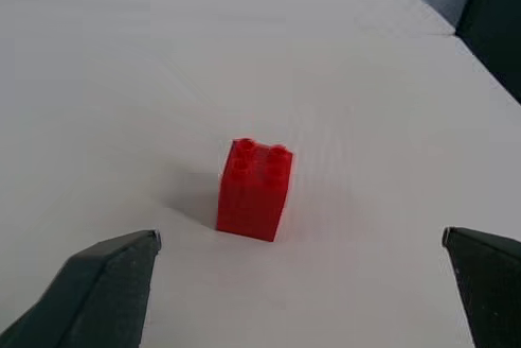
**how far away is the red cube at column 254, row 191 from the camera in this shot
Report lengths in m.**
about 0.195 meters

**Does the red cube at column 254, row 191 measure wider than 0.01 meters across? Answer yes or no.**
yes

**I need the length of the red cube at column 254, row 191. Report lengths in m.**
about 0.047 meters

